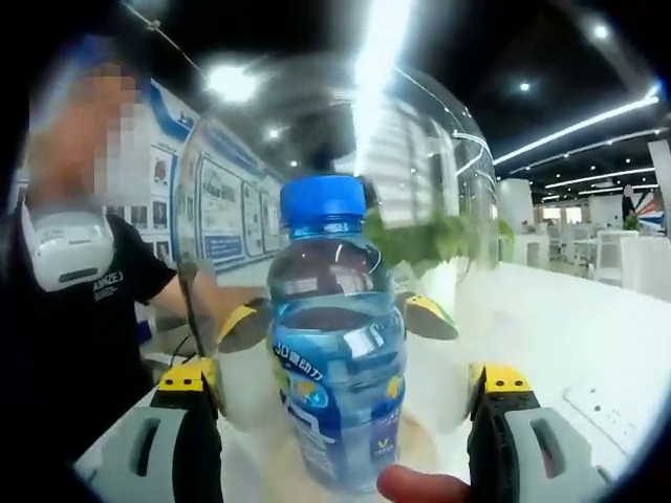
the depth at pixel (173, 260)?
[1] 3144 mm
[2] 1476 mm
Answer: [2]
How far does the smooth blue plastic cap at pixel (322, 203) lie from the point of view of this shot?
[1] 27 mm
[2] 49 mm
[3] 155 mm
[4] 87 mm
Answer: [4]
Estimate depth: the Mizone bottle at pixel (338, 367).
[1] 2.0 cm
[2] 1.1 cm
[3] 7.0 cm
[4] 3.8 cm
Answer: [3]
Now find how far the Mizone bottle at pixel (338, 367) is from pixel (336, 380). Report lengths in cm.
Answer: 0.6 cm.
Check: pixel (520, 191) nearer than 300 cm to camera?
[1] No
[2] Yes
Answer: [1]
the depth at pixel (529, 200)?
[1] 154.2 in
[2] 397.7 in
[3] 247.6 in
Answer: [1]
